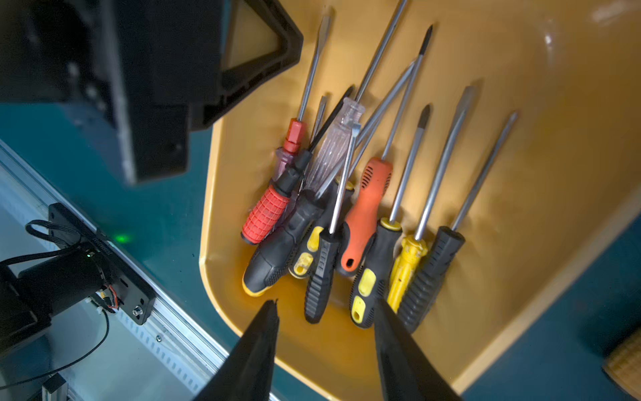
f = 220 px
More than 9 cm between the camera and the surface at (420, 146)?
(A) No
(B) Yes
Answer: B
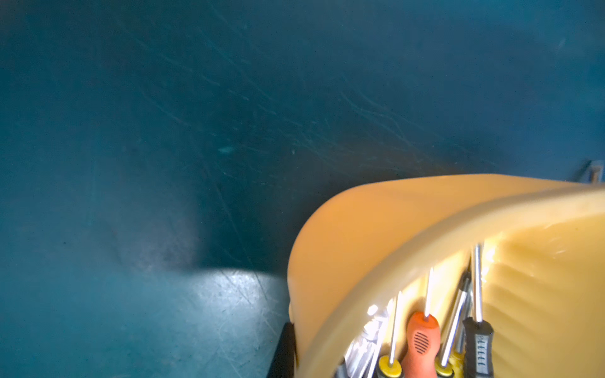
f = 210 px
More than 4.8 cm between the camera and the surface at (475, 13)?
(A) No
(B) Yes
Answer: B
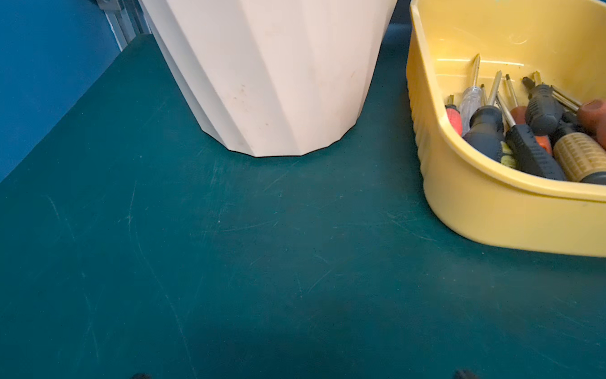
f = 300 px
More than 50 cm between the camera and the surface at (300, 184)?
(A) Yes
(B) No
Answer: B
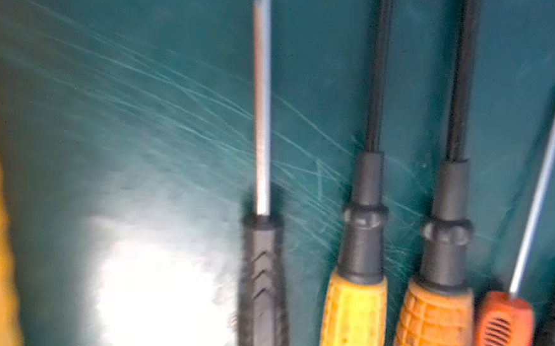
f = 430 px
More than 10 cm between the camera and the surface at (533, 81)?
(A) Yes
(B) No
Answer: A
